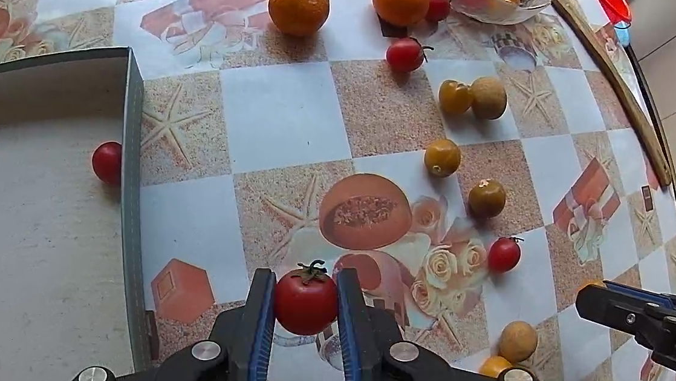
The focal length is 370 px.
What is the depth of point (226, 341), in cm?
8.5
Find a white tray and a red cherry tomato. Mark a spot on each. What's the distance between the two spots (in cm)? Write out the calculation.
White tray: pixel (19, 288), depth ≈ 14.6 cm
Red cherry tomato: pixel (304, 304), depth ≈ 10.9 cm
Gap across the image ≈ 15.0 cm
Depth gap = 14.6 − 10.9 = 3.7 cm
Distance = √(gap across the image² + depth gap²) = √(15.0² + 3.7²) = 15.4 cm
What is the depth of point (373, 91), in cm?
21.7
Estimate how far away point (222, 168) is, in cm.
18.8
